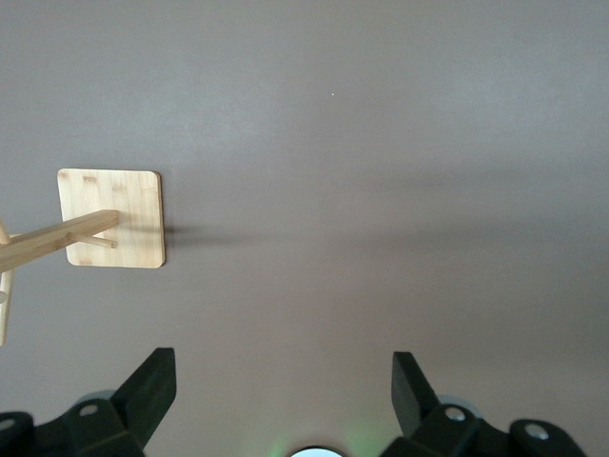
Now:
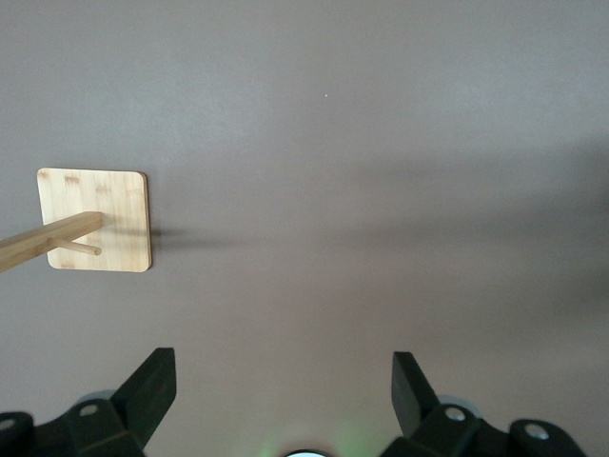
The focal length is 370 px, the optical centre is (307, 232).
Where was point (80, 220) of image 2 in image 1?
[97, 217]
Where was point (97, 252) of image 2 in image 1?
[114, 245]
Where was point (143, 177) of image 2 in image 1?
[157, 176]
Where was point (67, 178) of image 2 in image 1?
[85, 178]
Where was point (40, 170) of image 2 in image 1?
[60, 171]
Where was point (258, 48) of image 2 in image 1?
[267, 49]
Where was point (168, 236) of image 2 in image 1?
[181, 233]
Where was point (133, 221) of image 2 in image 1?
[148, 218]
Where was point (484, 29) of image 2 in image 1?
[489, 27]
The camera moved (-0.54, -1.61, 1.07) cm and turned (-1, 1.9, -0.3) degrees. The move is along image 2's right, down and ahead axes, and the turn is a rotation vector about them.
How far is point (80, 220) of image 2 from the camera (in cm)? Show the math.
Same point in image 1: (97, 217)
Lens distortion: small
Without the rotation = (97, 217) rotated by (1, -1.9, 0.3) degrees = (80, 209)
Disparity in y = 209 - 220 = -11 px
Pixels from centre = 209 - 232 = -23 px
Depth = (focal length × move down - pixels from centre × move ahead) / disparity = (370 × (-1.61) - (-23) × 1.07) / (-11) = (-595.7 - (-24.61)) / (-11) = -571.09 / (-11) = 51.9 cm
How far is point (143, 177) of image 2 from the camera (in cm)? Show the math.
Same point in image 1: (157, 176)
Lens distortion: small
Without the rotation = (157, 176) rotated by (1, -1.9, 0.3) degrees = (142, 168)
Disparity in y = 168 - 177 = -9 px, too small to triangulate
Depth by eye ≈ 55.5 cm
